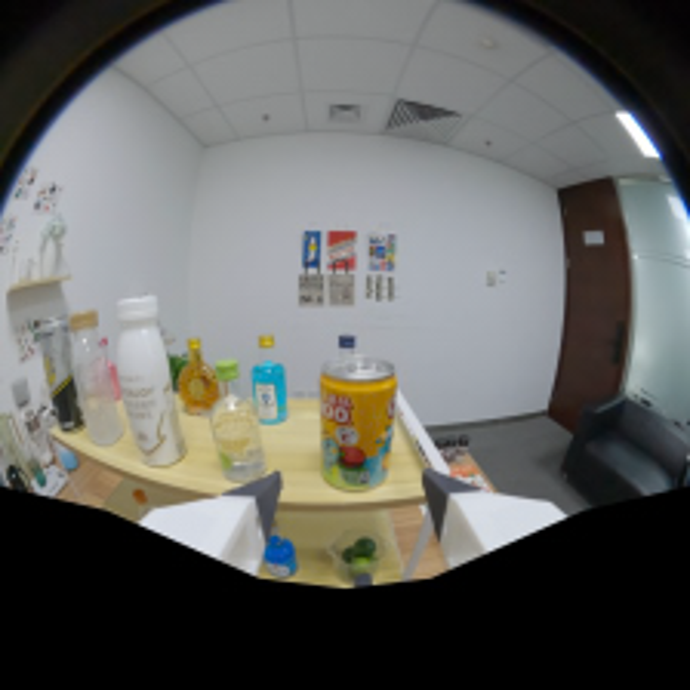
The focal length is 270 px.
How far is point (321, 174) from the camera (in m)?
1.746
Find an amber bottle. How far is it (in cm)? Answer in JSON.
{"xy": [195, 380], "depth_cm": 28.5}
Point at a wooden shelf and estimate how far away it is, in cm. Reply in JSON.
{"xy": [300, 485], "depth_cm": 19.1}
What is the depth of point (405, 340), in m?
2.048
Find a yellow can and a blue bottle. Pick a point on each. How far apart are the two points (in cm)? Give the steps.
Yellow can: at (358, 423), depth ≈ 16.9 cm
Blue bottle: at (269, 383), depth ≈ 27.6 cm
Gap in the image plane ≈ 9.0 cm
Depth gap = 27.6 − 16.9 = 10.7 cm
Straight-line distance = √(gap in the image plane² + depth gap²) = √(9.0² + 10.7²) = 14.0 cm
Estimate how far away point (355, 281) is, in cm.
193.6
